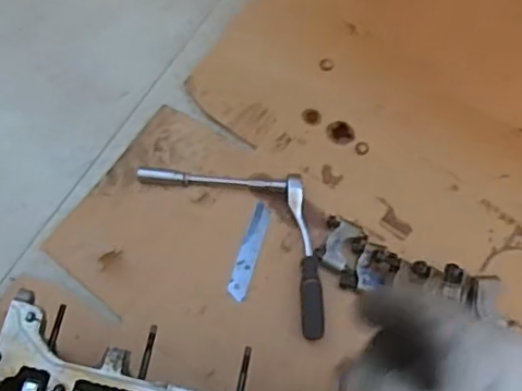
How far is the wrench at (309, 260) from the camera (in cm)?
57.0
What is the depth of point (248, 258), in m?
0.585
